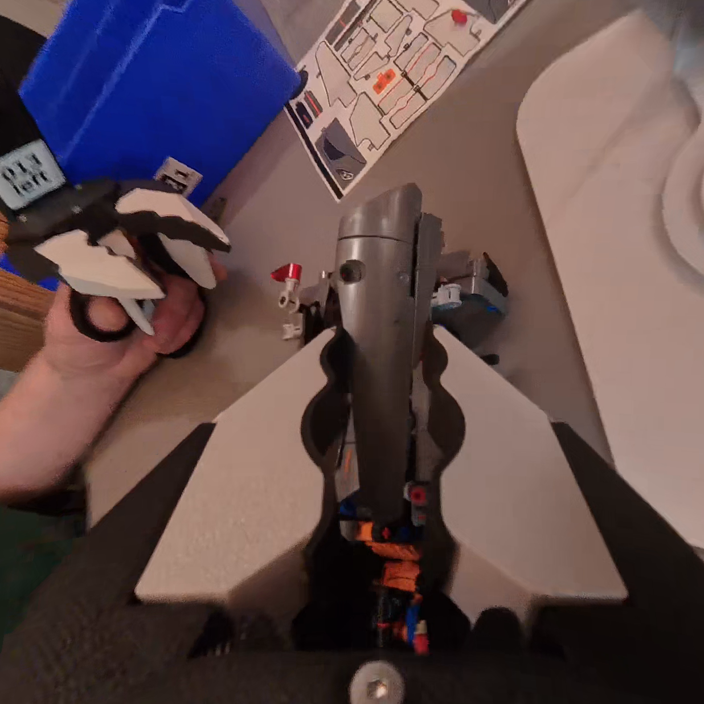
closest between the long grey lego panel at [378, 342] and the spot at pixel [176, 285] = the long grey lego panel at [378, 342]
dist the sticker sheet at [410, 52] to the long grey lego panel at [378, 342] = 0.25 m
the sticker sheet at [410, 52] distance from viewpoint = 0.30 m
the blue bin at [156, 64] vs the spot at pixel [94, 427] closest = the blue bin at [156, 64]
the spot at pixel [585, 457] → the blue bin at [156, 64] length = 0.36 m
